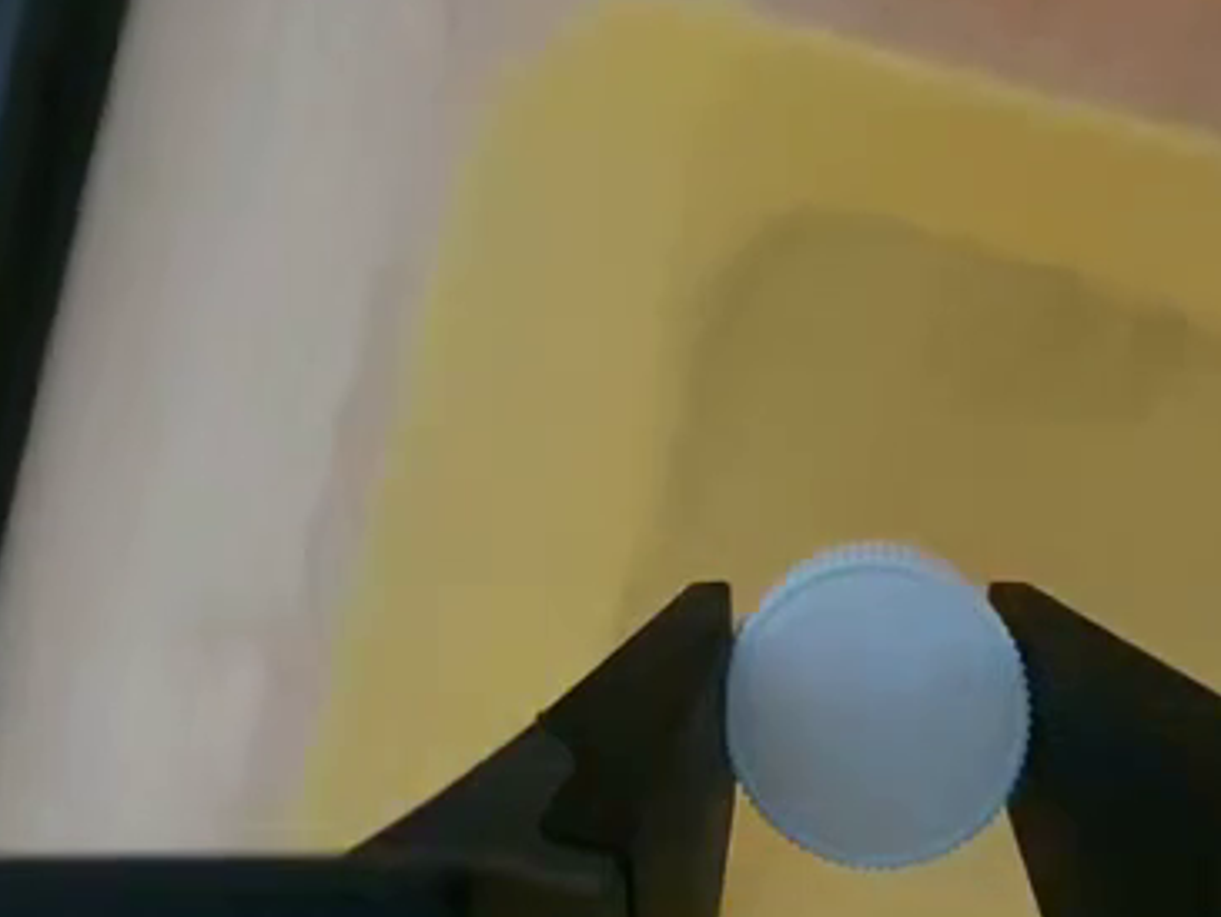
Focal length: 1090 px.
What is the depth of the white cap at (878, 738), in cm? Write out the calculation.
Actual span ~ 2.7 cm
Opposite edges: (878, 547), (878, 865)
Span in pixels = 865 - 547 = 318 px
Distance from the camera = focal length * actual span / span in pixels = 1090 * 2.7 / 318 = 9.3 cm
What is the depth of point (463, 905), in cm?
3.8
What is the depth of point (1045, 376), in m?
0.156
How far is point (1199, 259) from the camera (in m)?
0.150
